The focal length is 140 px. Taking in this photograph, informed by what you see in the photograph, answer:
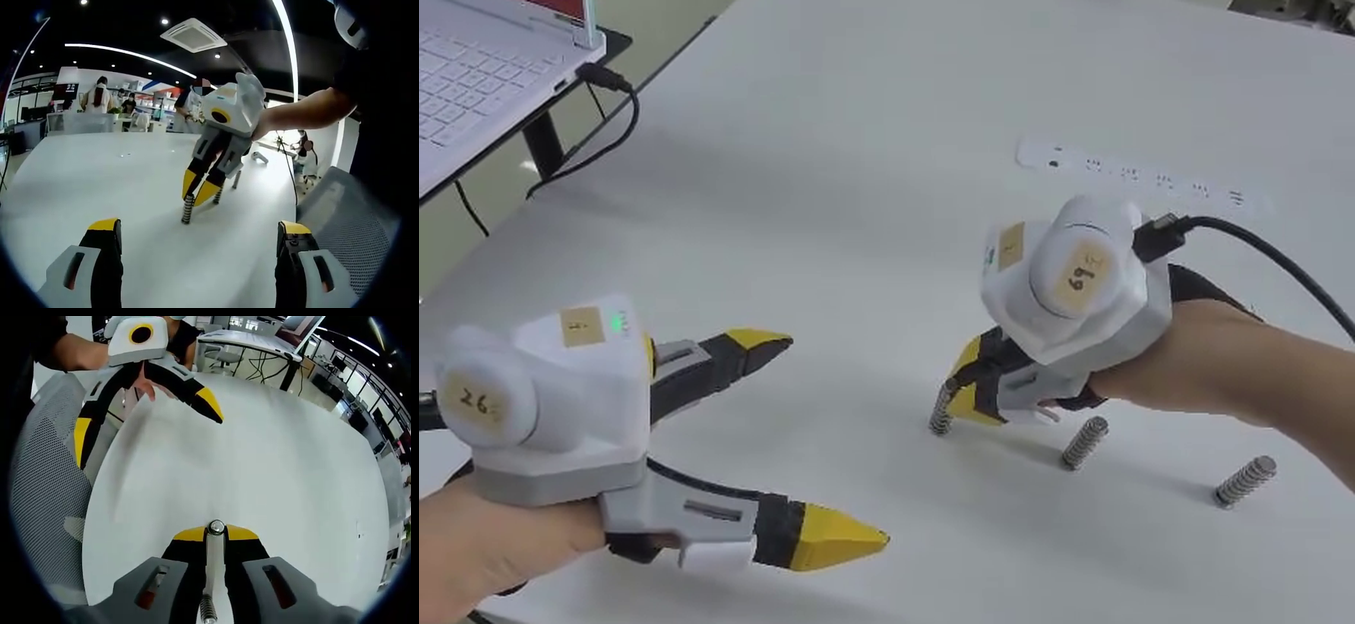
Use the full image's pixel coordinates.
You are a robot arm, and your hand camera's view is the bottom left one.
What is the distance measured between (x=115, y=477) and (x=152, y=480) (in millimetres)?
66

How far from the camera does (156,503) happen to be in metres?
0.17

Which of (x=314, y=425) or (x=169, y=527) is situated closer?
(x=169, y=527)

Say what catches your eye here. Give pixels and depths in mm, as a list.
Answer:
- pin [215,528]: 119 mm

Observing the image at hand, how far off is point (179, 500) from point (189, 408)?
0.624 ft

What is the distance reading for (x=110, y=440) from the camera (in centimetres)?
20.9

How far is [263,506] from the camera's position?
0.586 ft

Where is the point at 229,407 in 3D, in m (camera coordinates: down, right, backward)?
(-0.133, 0.040, -0.277)

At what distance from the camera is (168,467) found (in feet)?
0.63

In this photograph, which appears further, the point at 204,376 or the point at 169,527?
the point at 204,376

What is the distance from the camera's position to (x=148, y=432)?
0.22 metres

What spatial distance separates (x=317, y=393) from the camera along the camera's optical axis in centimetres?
249.5

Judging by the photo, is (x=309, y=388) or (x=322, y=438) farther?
(x=309, y=388)

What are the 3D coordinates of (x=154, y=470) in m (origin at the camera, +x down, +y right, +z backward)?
(0.003, -0.084, -0.188)

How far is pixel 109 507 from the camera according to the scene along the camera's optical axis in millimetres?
150

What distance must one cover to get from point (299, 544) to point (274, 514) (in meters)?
0.07

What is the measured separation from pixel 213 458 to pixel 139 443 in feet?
0.42

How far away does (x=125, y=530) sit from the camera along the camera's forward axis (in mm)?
140
